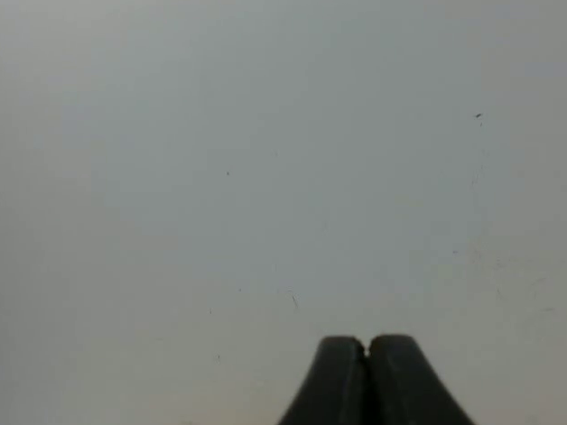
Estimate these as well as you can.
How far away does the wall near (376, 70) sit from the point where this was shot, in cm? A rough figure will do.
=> About 41 cm.
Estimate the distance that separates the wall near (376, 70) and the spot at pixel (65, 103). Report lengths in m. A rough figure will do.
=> About 0.21 m.
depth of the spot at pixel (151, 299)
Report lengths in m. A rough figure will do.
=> About 0.52 m.
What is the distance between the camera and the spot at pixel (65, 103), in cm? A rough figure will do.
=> About 51 cm.
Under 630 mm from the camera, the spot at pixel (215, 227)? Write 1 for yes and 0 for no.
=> 1
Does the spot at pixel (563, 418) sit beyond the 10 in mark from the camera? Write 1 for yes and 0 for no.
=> 1
